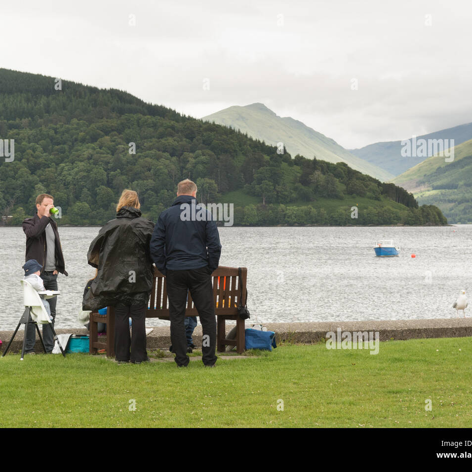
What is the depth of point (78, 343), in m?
9.820
